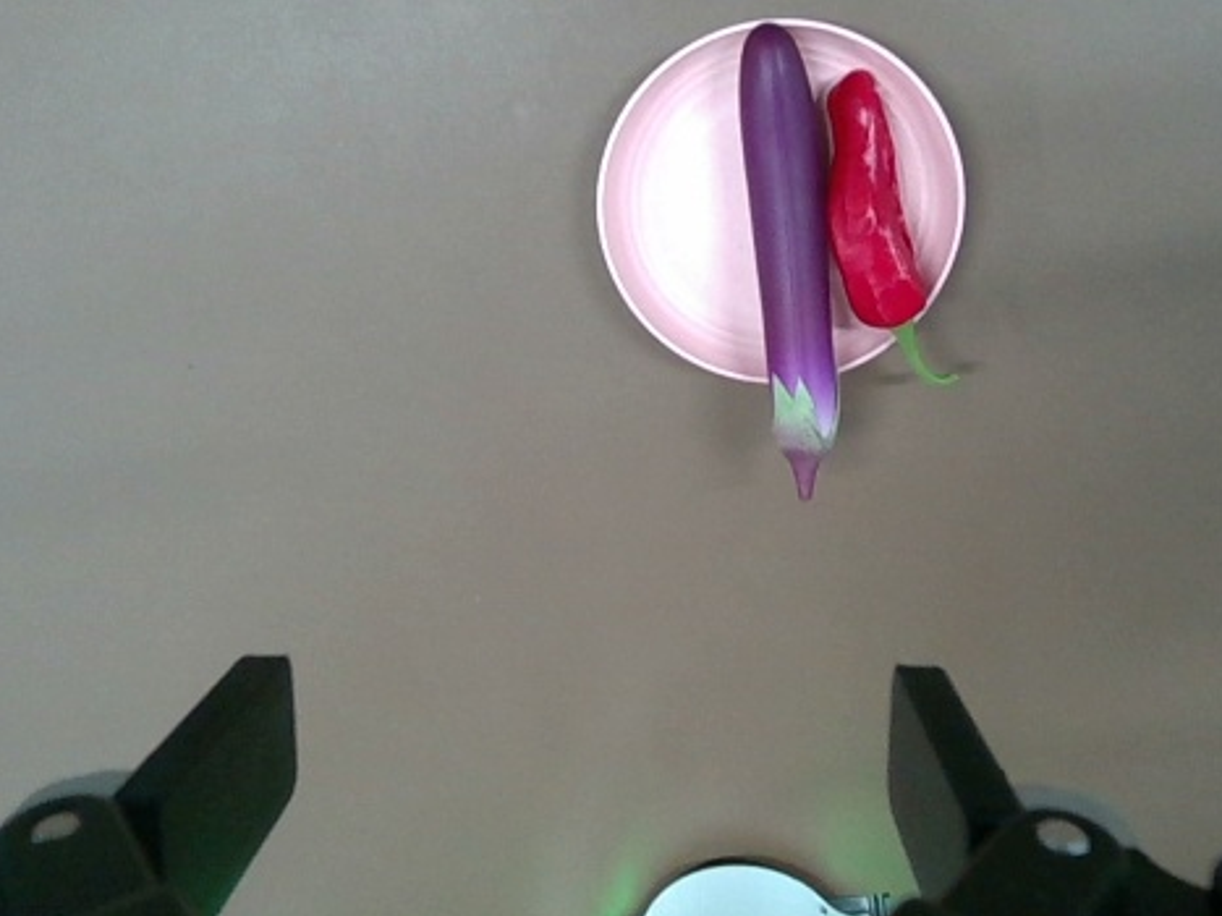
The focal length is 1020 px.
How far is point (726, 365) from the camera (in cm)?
57.5
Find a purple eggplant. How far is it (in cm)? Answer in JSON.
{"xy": [786, 155], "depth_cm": 51.5}
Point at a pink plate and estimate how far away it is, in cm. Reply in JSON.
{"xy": [676, 229], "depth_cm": 57.6}
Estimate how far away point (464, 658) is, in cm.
66.7
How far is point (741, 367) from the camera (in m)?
0.577
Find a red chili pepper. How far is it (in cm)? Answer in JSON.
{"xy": [867, 215], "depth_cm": 52.2}
